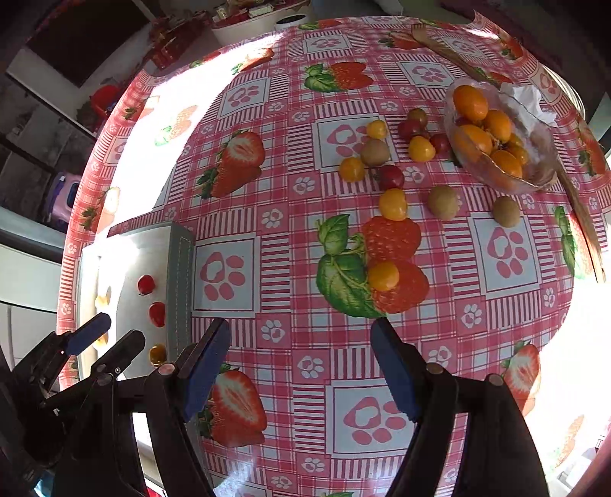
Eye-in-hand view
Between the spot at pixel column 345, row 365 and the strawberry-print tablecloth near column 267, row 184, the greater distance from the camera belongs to the strawberry-print tablecloth near column 267, row 184.
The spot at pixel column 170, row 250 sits 178 mm from the camera.
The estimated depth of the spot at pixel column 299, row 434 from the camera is 152 mm.
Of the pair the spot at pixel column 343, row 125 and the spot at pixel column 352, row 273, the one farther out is the spot at pixel column 343, row 125.
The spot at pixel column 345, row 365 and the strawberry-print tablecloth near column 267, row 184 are 168 mm apart.
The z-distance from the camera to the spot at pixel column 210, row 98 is 279 mm.
